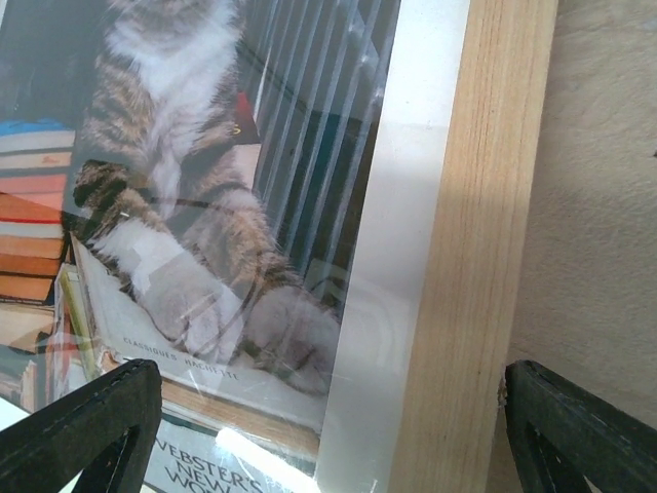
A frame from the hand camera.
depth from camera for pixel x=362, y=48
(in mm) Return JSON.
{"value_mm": 129}
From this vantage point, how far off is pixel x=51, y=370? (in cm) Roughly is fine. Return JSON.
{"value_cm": 17}
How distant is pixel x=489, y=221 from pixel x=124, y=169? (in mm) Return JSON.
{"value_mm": 146}
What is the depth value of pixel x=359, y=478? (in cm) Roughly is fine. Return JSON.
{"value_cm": 11}
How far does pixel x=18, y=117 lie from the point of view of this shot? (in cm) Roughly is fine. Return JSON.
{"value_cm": 21}
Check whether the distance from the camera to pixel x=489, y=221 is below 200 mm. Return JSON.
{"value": true}
